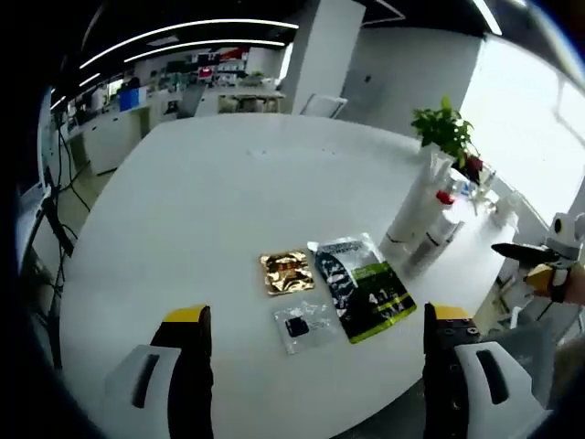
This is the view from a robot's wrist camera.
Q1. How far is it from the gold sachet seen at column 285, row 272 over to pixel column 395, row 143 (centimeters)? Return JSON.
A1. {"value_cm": 106.8}

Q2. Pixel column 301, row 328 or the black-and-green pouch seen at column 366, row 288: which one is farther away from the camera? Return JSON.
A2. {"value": "black-and-green pouch seen at column 366, row 288"}

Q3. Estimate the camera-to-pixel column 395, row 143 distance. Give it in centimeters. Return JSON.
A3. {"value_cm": 100.1}

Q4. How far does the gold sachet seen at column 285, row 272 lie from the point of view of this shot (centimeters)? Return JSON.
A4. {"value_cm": 24.9}

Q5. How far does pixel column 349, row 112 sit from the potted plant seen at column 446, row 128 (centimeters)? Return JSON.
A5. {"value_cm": 266.5}

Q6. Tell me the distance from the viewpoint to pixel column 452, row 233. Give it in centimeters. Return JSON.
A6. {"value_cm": 23.1}

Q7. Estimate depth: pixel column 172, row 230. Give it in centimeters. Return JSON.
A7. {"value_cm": 25.3}

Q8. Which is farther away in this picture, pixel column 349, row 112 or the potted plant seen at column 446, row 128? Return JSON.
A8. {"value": "pixel column 349, row 112"}

